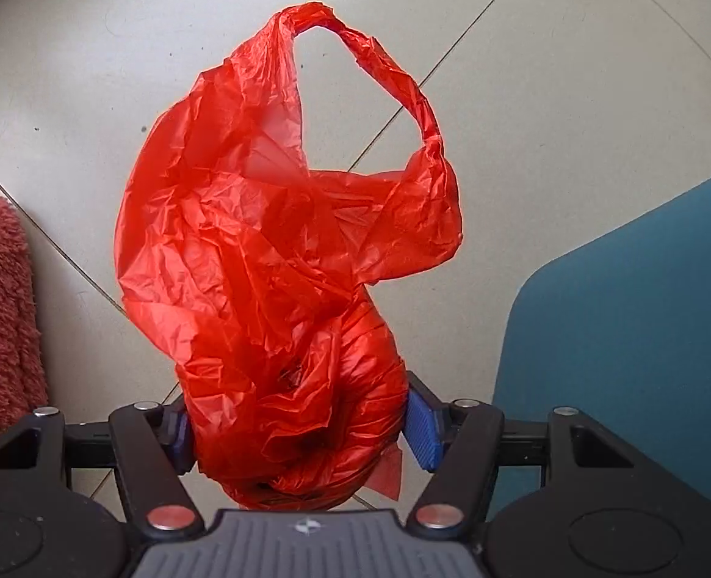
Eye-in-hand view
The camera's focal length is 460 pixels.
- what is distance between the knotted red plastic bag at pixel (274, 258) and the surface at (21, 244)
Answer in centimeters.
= 22.8
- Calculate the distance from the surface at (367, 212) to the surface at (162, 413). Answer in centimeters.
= 7.4
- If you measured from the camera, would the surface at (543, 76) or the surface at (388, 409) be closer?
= surface at (388, 409)
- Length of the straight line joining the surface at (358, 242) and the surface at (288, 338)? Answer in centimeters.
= 3.1
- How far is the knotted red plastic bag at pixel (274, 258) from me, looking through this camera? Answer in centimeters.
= 10.6
